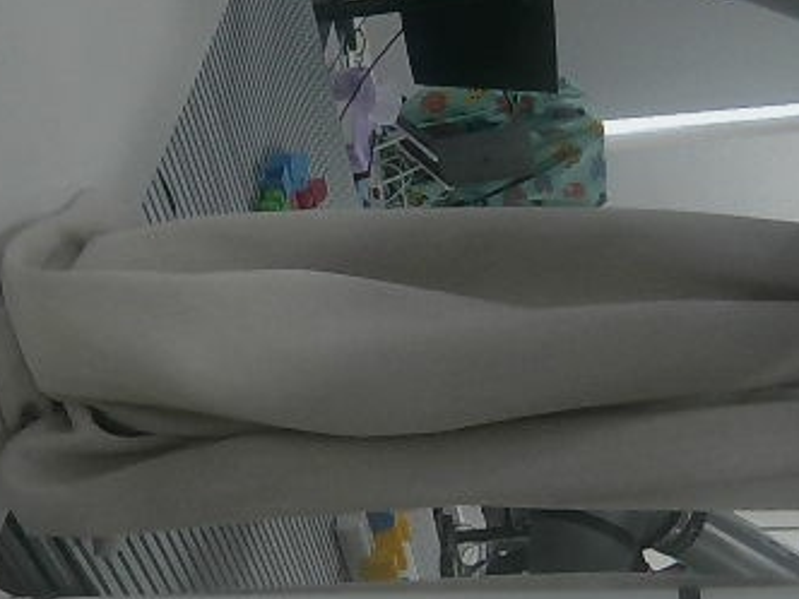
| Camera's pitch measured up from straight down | 80° |
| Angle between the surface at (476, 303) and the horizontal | 78° |
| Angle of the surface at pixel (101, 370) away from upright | 9° |
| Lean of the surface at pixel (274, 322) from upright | 19° |
